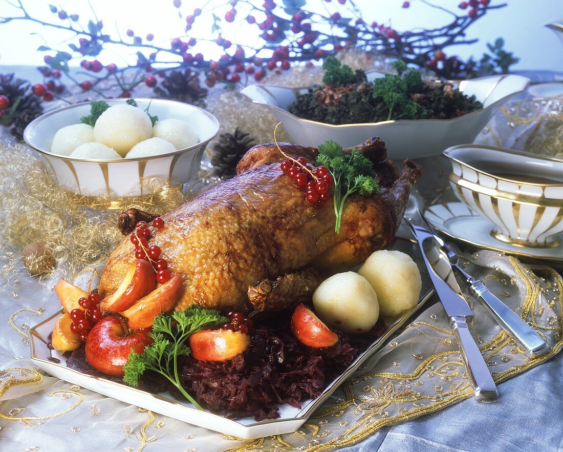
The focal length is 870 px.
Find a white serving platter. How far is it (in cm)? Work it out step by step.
Location: (207, 416)
Endpoints: (40, 368), (429, 298)
Span in pixels = √((429 − 40)² + (368 − 298)²) = 395 px
Actual span ≈ 33.2 cm
Depth = focal length × actual span ÷ span in pixels = 870 × 33.2 ÷ 395 = 73.1 cm
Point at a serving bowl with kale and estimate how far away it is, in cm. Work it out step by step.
Location: (387, 109)
Endpoints: (243, 94), (529, 82)
Span in pixels = √((529 − 243)² + (94 − 82)²) = 286 px
Actual span ≈ 36.1 cm
Depth = focal length × actual span ÷ span in pixels = 870 × 36.1 ÷ 286 = 109.8 cm
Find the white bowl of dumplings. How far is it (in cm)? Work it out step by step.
Location: (123, 146)
Endpoints: (32, 147), (216, 134)
Span in pixels = √((216 − 32)² + (147 − 134)²) = 184 px
Actual span ≈ 21.1 cm
Depth = focal length × actual span ÷ span in pixels = 870 × 21.1 ÷ 184 = 99.8 cm
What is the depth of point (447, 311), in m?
0.826
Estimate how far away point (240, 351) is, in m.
0.738
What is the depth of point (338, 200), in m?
0.856
